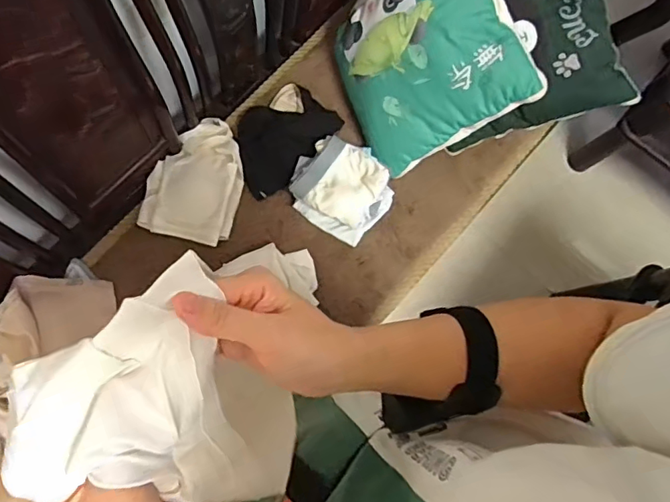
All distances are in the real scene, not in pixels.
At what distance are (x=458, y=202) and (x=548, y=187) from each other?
29.01 inches

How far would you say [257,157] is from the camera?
1.018 meters

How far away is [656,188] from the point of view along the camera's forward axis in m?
1.569

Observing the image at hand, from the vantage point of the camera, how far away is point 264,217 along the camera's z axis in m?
1.020

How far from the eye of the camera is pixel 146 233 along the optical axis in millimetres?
959

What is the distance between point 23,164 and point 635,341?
75.9 centimetres

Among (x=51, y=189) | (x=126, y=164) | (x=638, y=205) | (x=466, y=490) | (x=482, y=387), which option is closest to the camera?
(x=466, y=490)

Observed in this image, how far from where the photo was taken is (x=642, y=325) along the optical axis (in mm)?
338

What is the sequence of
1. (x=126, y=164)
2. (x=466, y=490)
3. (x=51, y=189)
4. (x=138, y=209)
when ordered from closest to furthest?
(x=466, y=490) → (x=51, y=189) → (x=126, y=164) → (x=138, y=209)

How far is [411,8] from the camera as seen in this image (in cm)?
94.0

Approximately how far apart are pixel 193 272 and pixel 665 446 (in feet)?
0.818

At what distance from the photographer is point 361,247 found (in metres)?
1.020

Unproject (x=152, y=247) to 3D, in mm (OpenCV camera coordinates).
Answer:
(-357, -7, 964)

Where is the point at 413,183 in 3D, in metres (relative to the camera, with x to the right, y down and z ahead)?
(0.149, -0.138, 1.075)

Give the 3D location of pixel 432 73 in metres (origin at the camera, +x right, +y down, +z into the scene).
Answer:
(0.164, -0.312, 0.934)

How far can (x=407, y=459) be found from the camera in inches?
14.44

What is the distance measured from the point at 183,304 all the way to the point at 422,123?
77.7 centimetres

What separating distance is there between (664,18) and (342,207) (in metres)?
0.741

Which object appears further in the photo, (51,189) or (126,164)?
(126,164)

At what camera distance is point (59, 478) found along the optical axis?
0.293m

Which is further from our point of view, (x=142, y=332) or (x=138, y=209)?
(x=138, y=209)

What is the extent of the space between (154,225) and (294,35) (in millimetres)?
513

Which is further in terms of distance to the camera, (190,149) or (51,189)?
(190,149)
